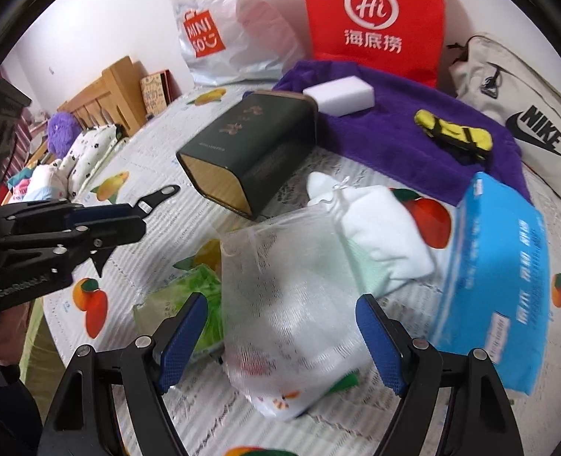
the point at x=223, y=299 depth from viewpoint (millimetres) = 137
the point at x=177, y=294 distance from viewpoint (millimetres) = 146
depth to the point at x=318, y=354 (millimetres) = 115
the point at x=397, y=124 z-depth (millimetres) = 248
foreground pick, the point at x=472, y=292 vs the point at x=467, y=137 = point at x=472, y=292
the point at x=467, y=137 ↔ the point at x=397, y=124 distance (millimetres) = 97
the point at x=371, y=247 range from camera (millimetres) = 140
